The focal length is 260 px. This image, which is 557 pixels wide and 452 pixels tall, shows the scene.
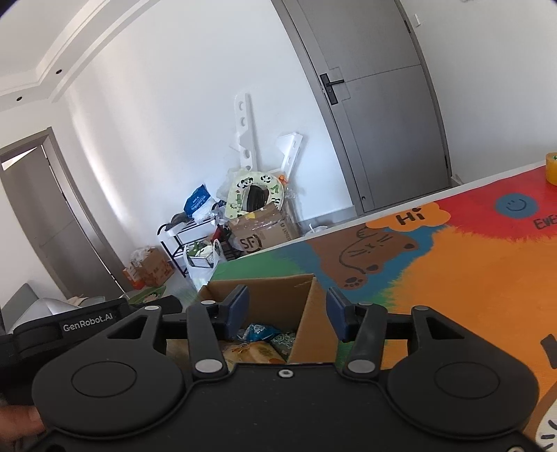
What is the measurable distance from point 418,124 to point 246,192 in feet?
4.38

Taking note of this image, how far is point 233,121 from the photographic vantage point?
5.761 ft

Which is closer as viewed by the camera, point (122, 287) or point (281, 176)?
point (281, 176)

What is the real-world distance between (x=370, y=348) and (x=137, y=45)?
2417 millimetres

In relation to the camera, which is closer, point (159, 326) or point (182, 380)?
point (182, 380)

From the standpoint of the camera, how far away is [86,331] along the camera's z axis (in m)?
0.11

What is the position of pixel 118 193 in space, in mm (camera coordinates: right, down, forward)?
(-1644, -353, 2149)

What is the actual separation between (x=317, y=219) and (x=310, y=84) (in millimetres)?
1030

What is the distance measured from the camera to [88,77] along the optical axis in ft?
5.17

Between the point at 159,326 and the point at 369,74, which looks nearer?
the point at 159,326

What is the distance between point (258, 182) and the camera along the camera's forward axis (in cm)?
161.3

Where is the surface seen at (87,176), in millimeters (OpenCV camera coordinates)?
(-2052, -545, 2071)

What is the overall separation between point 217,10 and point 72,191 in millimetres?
2114

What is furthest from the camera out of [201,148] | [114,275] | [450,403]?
[114,275]

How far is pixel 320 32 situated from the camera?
1386 mm

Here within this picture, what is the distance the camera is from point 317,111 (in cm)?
166.9

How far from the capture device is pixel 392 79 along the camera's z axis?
1488 millimetres

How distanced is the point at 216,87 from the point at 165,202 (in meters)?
1.11

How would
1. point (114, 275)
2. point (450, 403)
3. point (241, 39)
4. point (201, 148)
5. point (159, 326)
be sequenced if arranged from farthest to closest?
point (114, 275), point (201, 148), point (241, 39), point (159, 326), point (450, 403)

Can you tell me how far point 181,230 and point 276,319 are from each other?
1.94m

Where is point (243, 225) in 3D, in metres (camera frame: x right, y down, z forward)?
(-0.292, -0.025, 1.753)

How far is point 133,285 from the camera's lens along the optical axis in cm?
232.4

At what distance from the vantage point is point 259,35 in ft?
4.70
